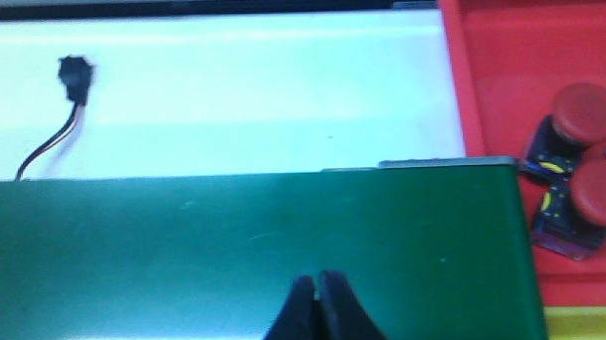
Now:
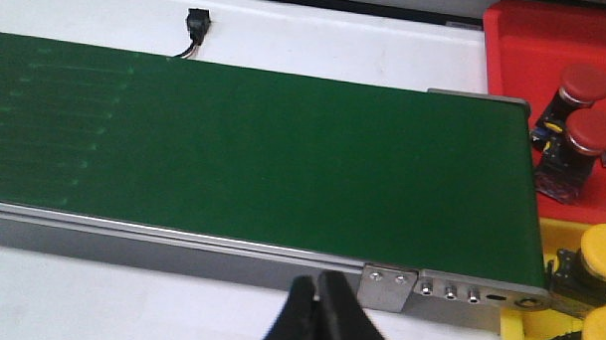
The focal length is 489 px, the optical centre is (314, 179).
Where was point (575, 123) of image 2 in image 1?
[581, 187]
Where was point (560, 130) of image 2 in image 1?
[561, 171]
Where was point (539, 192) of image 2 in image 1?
[541, 247]
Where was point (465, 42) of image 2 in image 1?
[420, 30]
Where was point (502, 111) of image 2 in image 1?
[479, 180]
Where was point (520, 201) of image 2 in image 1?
[521, 326]
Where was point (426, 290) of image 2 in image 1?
out of view
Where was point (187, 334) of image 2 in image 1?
out of view
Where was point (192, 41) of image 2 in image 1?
[73, 103]
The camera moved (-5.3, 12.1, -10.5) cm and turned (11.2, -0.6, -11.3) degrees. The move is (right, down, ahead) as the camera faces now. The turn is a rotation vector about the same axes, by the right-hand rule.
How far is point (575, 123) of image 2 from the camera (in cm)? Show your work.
Same point in image 1: (581, 187)
Lens distortion: small
Corrected for the turn = (581, 187) rotated by (-11.2, 0.6, 11.3) degrees = (580, 339)
Disparity in y = 339 - 123 = 216 px
Pixels from centre = 339 - 179 = 160 px
Depth = (focal length · move down - pixels from centre · move ahead) / disparity = (489 · 12.1 - 160 · (-10.5)) / 216 = (5916.9 - (-1680)) / 216 = 7596.9 / 216 = 35.2 cm
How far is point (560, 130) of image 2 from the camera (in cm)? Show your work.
Same point in image 1: (561, 171)
Lens distortion: small
Corrected for the turn = (561, 171) rotated by (-11.2, 0.6, 11.3) degrees = (561, 318)
Disparity in y = 318 - 130 = 188 px
Pixels from centre = 318 - 179 = 139 px
Depth = (focal length · move down - pixels from centre · move ahead) / disparity = (489 · 12.1 - 139 · (-10.5)) / 188 = (5916.9 - (-1459.5)) / 188 = 7376.4 / 188 = 39.2 cm
